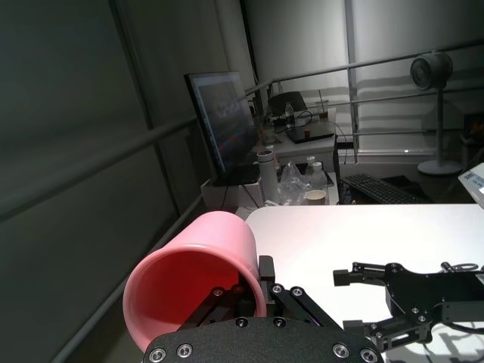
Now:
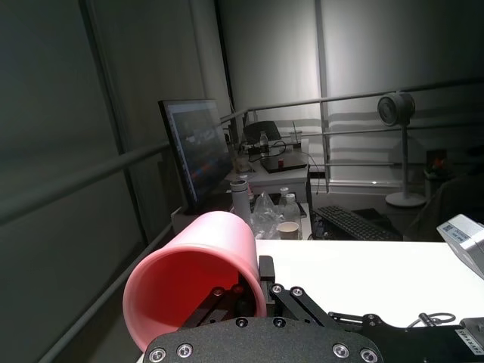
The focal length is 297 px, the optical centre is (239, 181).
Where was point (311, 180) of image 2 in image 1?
[339, 150]
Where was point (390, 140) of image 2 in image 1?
[424, 105]
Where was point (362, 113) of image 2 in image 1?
[393, 77]
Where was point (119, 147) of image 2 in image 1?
[148, 122]
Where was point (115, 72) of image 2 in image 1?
[140, 49]
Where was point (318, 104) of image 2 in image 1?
[345, 71]
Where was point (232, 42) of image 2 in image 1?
[254, 11]
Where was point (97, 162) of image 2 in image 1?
[129, 138]
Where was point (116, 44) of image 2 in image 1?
[139, 21]
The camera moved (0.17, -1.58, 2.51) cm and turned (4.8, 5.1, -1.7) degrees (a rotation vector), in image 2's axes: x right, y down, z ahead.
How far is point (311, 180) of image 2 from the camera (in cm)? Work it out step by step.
In image 1: (339, 150)
Lens distortion: small
Without the rotation = (339, 150) rotated by (-4.8, -5.1, 1.7) degrees = (310, 178)
Shift in y = 178 - 180 = -2 px, too small to triangulate
Depth by eye ≈ 316.8 cm
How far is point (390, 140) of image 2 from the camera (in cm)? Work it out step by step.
In image 1: (424, 105)
Lens distortion: small
Without the rotation = (424, 105) rotated by (-4.8, -5.1, 1.7) degrees = (388, 139)
Shift in x = 388 - 390 = -2 px, too small to triangulate
Depth by eye ≈ 277.8 cm
